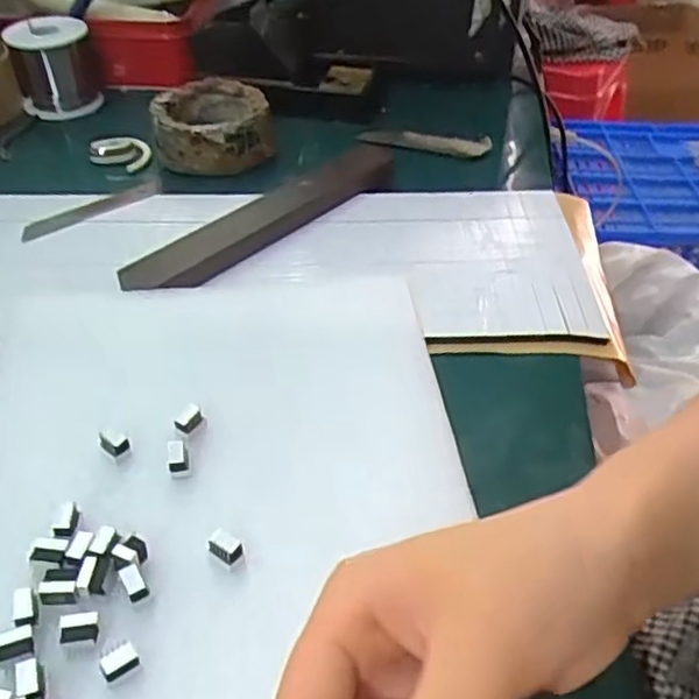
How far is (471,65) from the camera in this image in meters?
0.66

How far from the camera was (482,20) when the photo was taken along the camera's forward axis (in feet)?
2.01

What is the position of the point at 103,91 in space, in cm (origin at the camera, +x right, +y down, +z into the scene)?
(-20.6, -21.6, 61.2)

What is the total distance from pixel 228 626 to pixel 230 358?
0.428ft

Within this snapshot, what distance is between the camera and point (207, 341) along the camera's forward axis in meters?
0.36

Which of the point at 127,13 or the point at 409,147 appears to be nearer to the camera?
the point at 409,147

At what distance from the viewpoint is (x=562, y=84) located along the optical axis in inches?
51.84

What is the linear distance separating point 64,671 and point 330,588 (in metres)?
0.11

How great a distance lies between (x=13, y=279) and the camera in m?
0.41

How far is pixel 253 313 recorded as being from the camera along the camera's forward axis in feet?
1.24

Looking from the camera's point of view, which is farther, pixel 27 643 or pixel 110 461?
pixel 110 461

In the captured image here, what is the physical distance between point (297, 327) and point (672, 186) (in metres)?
0.95

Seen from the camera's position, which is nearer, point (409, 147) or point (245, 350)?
point (245, 350)

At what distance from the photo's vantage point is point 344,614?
19.9cm

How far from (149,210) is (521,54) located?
14.87 inches

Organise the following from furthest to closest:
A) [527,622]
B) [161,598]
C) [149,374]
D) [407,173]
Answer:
[407,173] > [149,374] > [161,598] > [527,622]

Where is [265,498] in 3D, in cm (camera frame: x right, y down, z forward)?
(-3.5, 6.1, 30.3)

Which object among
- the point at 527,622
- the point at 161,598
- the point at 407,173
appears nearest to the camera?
the point at 527,622

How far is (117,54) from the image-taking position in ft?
1.99

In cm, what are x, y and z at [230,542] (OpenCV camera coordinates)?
(-4.5, 7.2, 27.4)

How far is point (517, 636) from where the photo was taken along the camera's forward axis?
0.19 m

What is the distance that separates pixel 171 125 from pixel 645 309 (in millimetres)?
688

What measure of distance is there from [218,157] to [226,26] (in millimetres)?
119
